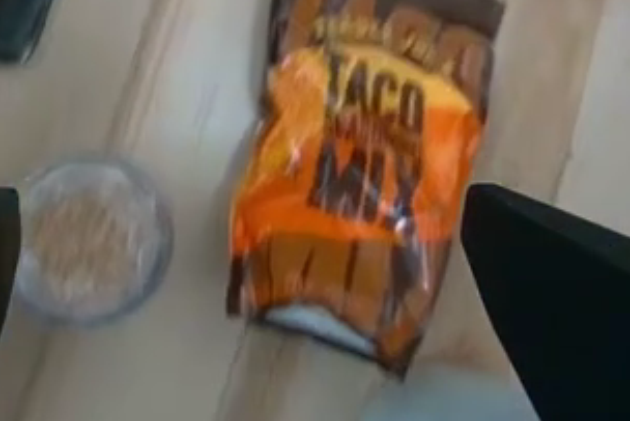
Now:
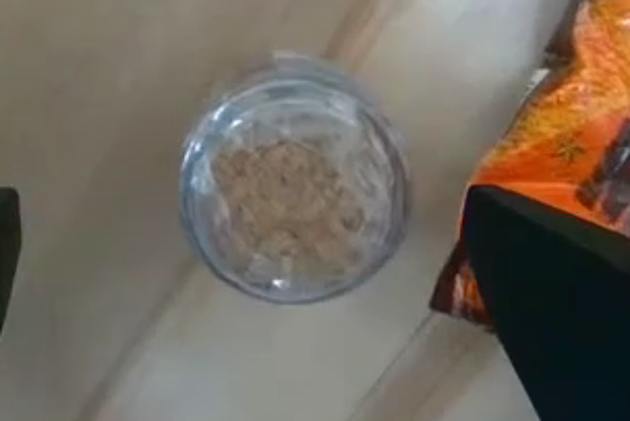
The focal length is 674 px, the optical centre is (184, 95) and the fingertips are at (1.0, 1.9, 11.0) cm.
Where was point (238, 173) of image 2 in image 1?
[37, 231]
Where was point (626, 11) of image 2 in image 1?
[298, 67]
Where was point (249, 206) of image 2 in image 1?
[52, 252]
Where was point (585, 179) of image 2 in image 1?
[310, 188]
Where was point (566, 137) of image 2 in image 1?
[288, 163]
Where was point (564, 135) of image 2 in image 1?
[286, 162]
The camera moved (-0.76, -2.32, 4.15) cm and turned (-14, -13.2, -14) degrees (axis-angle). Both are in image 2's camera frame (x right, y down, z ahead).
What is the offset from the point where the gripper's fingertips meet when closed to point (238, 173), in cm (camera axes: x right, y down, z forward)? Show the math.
Same point in image 1: (37, 231)
Lens distortion: small
Without the rotation = (37, 231) rotated by (14, 13.2, 14) degrees = (187, 45)
Shift in y = 45 − 173 = -128 px
Pixels from centre = 45 − 95 = -50 px
Depth = (focal length × move down − pixels from centre × move ahead) ÷ shift = (674 × (-2.32) − (-50) × 4.15) ÷ (-128) = (-1563.68 − (-207.5)) ÷ (-128) = -1356.18 ÷ (-128) = 10.6 cm
Right of the camera = (x − centre x) × depth ÷ focal length = (238 − 184) × 10.6 ÷ 674 = 0.8 cm
Down from the camera = (y − centre y) × depth ÷ focal length = (173 − 95) × 10.6 ÷ 674 = 1.2 cm
Offset = (right, down, depth) − fingertips = (0.8, 1.2, 10.6) − (1.0, 1.9, 11.0) = (-0.2, -0.7, -0.4) cm
If I closed now, would that point be between the fingertips? yes
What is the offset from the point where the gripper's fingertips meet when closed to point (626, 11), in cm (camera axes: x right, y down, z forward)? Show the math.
Same point in image 1: (298, 67)
Lens distortion: small
Without the rotation = (298, 67) rotated by (14, 13.2, 14) degrees = (500, -58)
Shift in x = 500 − 626 = -126 px
Pixels from centre = 500 − 184 = 316 px
Depth = (focal length × move right − pixels from centre × move ahead) ÷ shift = (674 × (-0.76) − 316 × 4.15) ÷ (-126) = (-512.24 − 1311.4) ÷ (-126) = -1823.64 ÷ (-126) = 14.5 cm
Right of the camera ≈ 9.7 cm
Down from the camera ≈ -1.8 cm
Offset = (right, down, depth) − fingertips = (9.7, -1.8, 14.5) − (1.0, 1.9, 11.0) = (8.7, -3.7, 3.5) cm
If I closed now, would that point be between the fingertips? no
